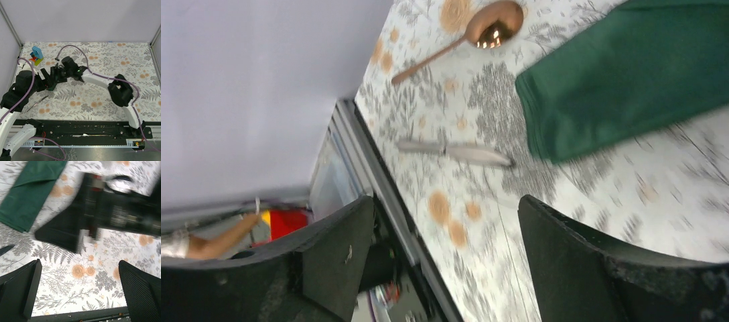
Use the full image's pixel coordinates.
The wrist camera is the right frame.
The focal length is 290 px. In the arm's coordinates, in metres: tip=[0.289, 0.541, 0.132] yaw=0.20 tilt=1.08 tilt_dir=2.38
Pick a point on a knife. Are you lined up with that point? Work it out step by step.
Knife: at (462, 153)
Going straight down, the gripper lands at: (561, 179)
Error right in the picture ≈ -0.109 m
Error up in the picture ≈ 0.019 m
Picture right, in the arm's axes = (cos(yaw), sin(yaw)) = (cos(0.20), sin(0.20)) = (0.980, 0.199)
Picture up, in the arm's axes = (-sin(yaw), cos(yaw)) = (-0.199, 0.980)
Move = error right × picture right + error up × picture up = -0.109 × (0.980, 0.199) + 0.019 × (-0.199, 0.980) = (-0.111, -0.003) m
New position = tip + move = (0.289, 0.541) + (-0.111, -0.003) = (0.178, 0.538) m
Distance to move = √((-0.111)² + (-0.003)²) = 0.111 m
Lined up (within 0.02 m)? 0.111 ≥ 0.02, so no
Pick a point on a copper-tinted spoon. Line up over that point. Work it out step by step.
Copper-tinted spoon: at (489, 23)
Going straight down, the gripper lands at: (561, 179)
Error right in the picture ≈ -0.063 m
Error up in the picture ≈ 0.137 m
Picture right, in the arm's axes = (cos(yaw), sin(yaw)) = (cos(0.20), sin(0.20)) = (0.980, 0.199)
Picture up, in the arm's axes = (-sin(yaw), cos(yaw)) = (-0.199, 0.980)
Move = error right × picture right + error up × picture up = -0.063 × (0.980, 0.199) + 0.137 × (-0.199, 0.980) = (-0.089, 0.122) m
New position = tip + move = (0.289, 0.541) + (-0.089, 0.122) = (0.200, 0.663) m
Distance to move = √((-0.089)² + 0.122²) = 0.151 m
Lined up before the move (within 0.02 m)? 0.151 ≥ 0.02, so no
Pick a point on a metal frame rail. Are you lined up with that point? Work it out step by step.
Metal frame rail: at (382, 194)
Going straight down, the gripper lands at: (561, 179)
Error right in the picture ≈ -0.282 m
Error up in the picture ≈ -0.048 m
Picture right, in the arm's axes = (cos(yaw), sin(yaw)) = (cos(0.20), sin(0.20)) = (0.980, 0.199)
Picture up, in the arm's axes = (-sin(yaw), cos(yaw)) = (-0.199, 0.980)
Move = error right × picture right + error up × picture up = -0.282 × (0.980, 0.199) + (-0.048) × (-0.199, 0.980) = (-0.267, -0.103) m
New position = tip + move = (0.289, 0.541) + (-0.267, -0.103) = (0.022, 0.438) m
Distance to move = √((-0.267)² + (-0.103)²) = 0.286 m
Lined up (within 0.02 m)? 0.286 ≥ 0.02, so no
